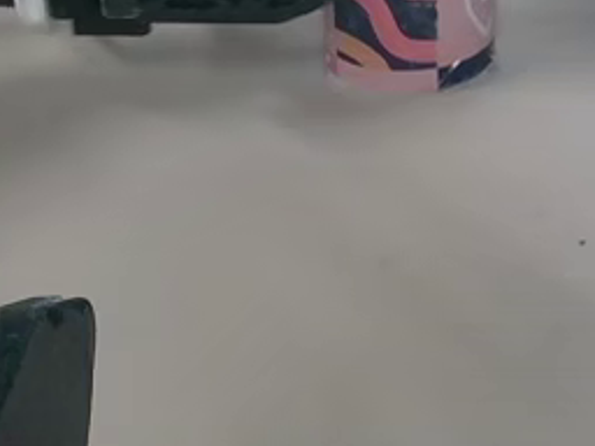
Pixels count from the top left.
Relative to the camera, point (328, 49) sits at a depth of 13.4in.
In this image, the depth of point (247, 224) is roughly 10.9in.
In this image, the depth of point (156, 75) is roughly 14.1in.
